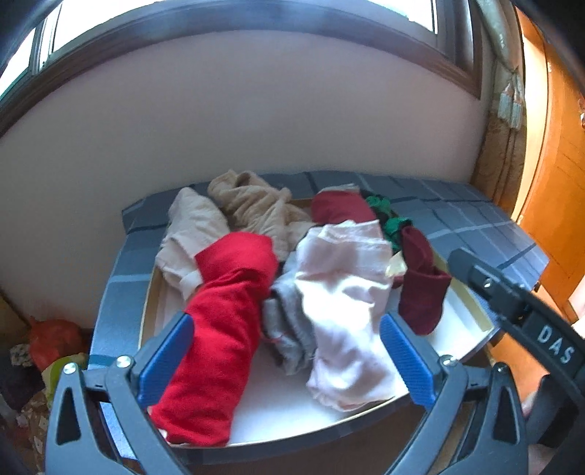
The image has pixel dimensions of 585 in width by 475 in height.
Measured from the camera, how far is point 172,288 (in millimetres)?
186

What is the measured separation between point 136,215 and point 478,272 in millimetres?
395

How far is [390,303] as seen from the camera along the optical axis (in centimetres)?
19.1

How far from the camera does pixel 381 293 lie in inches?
5.34

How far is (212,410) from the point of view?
8.2cm

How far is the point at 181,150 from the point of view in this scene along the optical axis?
1.016 feet

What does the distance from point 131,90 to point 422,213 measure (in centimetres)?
51.4

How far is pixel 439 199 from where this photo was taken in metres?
0.380

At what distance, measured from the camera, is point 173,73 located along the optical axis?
0.225 m

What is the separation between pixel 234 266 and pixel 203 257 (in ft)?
0.113

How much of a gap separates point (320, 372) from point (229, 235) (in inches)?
4.07

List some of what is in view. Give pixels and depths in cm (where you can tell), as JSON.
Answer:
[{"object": "open drawer", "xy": [471, 307], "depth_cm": 15.9}, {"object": "orange wooden door", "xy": [555, 182]}]

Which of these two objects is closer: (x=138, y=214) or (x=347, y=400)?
(x=347, y=400)

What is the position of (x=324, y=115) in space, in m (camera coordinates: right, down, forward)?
(0.066, -0.228, 0.331)

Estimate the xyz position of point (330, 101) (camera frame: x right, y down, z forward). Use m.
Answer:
(0.075, -0.249, 0.316)

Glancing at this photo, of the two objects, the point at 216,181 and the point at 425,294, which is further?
the point at 216,181

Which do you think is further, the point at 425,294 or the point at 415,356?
the point at 425,294

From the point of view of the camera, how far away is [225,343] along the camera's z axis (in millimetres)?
103
